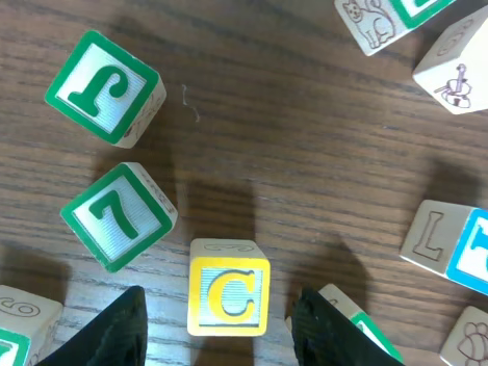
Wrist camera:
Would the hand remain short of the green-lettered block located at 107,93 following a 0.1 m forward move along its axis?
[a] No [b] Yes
a
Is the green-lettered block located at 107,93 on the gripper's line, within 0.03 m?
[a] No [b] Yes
a
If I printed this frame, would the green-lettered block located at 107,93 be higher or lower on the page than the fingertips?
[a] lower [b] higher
b
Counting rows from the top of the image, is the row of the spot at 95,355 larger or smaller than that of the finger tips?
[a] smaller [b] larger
b
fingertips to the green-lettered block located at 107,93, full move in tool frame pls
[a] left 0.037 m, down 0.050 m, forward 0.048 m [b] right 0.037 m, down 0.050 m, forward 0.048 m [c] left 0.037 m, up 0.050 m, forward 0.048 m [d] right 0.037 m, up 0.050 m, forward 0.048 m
c
